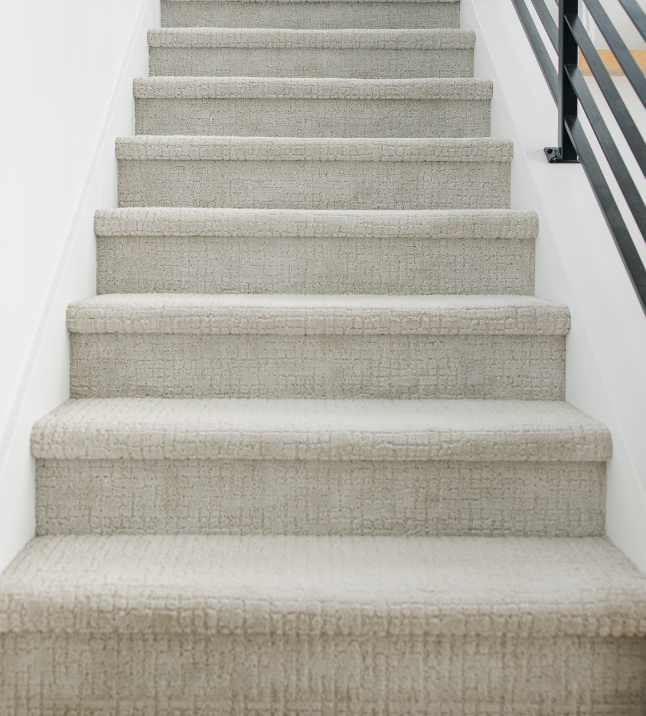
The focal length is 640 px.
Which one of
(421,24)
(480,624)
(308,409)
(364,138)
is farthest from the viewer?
(421,24)

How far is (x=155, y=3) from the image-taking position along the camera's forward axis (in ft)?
6.53

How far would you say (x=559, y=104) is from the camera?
1.32m

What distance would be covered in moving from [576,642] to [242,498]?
49cm

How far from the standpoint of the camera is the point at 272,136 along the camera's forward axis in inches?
65.5

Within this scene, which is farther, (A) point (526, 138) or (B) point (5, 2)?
(A) point (526, 138)

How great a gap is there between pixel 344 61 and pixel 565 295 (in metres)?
1.10

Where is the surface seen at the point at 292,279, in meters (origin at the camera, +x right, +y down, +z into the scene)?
(-0.06, -0.16, 1.31)

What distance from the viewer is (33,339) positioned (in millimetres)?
1004

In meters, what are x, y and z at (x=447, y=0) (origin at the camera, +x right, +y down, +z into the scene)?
(0.39, -1.12, 2.01)

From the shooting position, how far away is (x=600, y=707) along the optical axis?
2.76ft

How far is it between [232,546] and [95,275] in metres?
0.66

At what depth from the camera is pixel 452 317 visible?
1131 millimetres

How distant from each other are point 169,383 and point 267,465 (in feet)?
0.88

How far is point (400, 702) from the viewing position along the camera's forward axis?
83 cm

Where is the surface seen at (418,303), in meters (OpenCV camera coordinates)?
(0.17, -0.10, 1.17)

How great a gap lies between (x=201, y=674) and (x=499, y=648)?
383 millimetres

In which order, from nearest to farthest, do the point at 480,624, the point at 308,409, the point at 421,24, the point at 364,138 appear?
the point at 480,624
the point at 308,409
the point at 364,138
the point at 421,24

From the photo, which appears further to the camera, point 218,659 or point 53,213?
point 53,213

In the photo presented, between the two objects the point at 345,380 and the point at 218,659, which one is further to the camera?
the point at 345,380

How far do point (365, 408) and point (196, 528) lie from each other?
0.33 metres

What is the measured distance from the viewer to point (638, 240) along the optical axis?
2.04m

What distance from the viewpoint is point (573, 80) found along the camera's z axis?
1.29 meters
